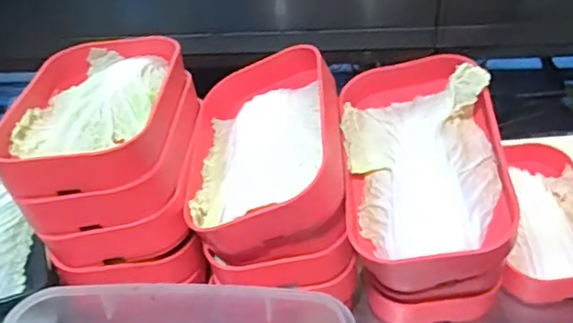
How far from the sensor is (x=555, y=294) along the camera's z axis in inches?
21.39

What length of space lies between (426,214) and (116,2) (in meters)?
2.047

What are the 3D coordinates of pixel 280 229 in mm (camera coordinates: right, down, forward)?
(-4, 49, 433)

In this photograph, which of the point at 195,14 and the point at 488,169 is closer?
the point at 488,169

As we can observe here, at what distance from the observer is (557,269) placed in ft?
1.784

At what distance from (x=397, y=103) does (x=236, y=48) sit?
3.163 feet

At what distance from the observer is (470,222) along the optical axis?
0.435 m

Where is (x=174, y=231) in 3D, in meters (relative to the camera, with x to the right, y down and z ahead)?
(-0.085, 0.053, 0.458)

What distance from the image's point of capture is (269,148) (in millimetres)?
492

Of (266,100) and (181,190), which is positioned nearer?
(181,190)

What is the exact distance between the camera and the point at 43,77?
0.525 metres

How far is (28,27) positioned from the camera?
2149 mm

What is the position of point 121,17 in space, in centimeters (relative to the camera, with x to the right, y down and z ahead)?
(-62.2, -54.4, 226.4)

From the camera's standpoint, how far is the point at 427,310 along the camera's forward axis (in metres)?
0.546

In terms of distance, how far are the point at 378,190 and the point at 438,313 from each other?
0.504 feet

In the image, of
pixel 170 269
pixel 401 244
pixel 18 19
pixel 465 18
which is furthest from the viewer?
pixel 18 19

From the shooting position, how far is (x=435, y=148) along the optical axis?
1.532 ft

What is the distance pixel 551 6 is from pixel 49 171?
1308mm

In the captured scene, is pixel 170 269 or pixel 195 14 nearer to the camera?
pixel 170 269

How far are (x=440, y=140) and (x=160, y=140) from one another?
0.714 ft

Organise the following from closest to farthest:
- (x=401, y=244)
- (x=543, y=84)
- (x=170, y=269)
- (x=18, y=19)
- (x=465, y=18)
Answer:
(x=401, y=244) → (x=170, y=269) → (x=465, y=18) → (x=543, y=84) → (x=18, y=19)

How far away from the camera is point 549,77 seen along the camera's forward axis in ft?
5.142

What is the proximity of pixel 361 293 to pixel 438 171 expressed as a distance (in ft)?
0.533
